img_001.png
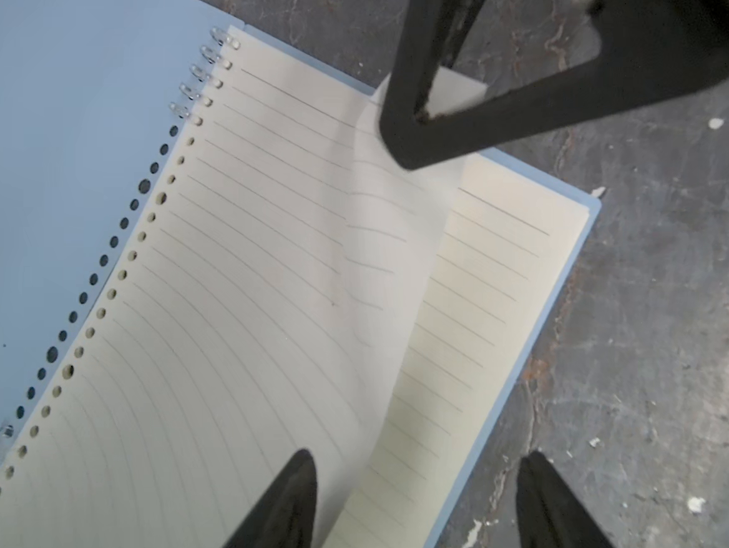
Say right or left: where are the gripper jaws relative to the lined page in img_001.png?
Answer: Right.
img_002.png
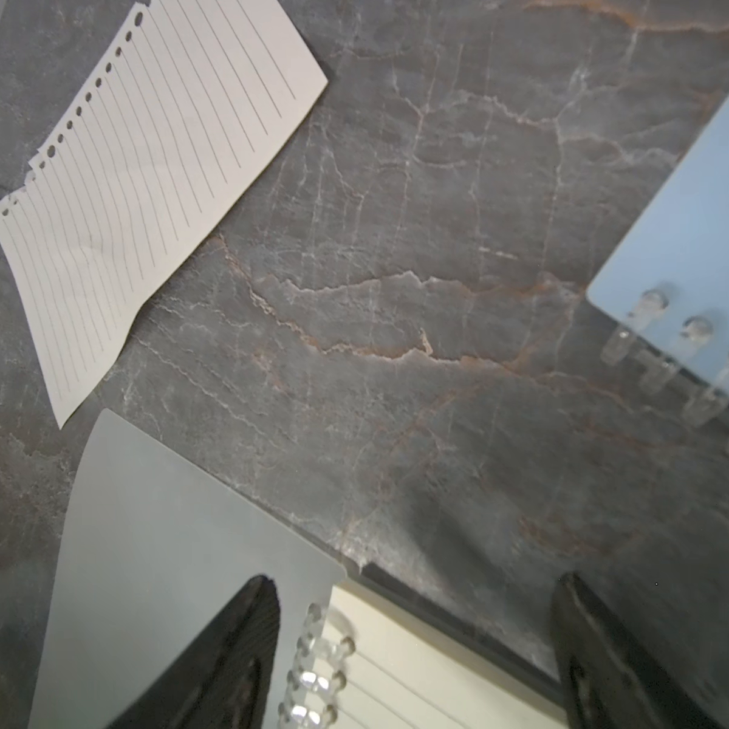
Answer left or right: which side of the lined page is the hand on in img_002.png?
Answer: Right.
